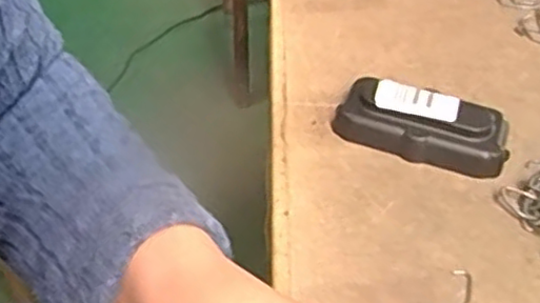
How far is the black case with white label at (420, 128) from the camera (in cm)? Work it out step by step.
Opposite edges: (337, 105), (509, 155)
Real span ≈ 11.6 cm
Apparent span = √((509 - 337)² + (155 - 105)²) = 179 px
Focal length ≈ 700 px
Depth = focal length × real span / apparent span = 700 × 11.6 / 179 = 45.4 cm
